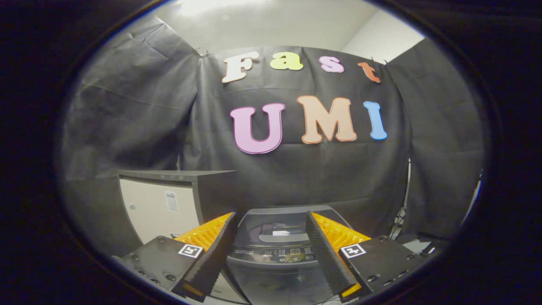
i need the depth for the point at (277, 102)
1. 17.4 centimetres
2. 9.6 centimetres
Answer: 1. 17.4 centimetres
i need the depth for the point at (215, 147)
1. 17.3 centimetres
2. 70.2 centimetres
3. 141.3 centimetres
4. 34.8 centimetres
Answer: 1. 17.3 centimetres
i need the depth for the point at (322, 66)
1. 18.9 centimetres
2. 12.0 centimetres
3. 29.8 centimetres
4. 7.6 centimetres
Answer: 1. 18.9 centimetres
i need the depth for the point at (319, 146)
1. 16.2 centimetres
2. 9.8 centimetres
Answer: 1. 16.2 centimetres
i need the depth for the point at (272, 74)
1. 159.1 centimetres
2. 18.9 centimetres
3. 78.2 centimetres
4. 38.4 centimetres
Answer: 2. 18.9 centimetres
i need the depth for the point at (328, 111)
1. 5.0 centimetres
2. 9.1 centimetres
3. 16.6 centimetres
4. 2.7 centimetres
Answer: 3. 16.6 centimetres
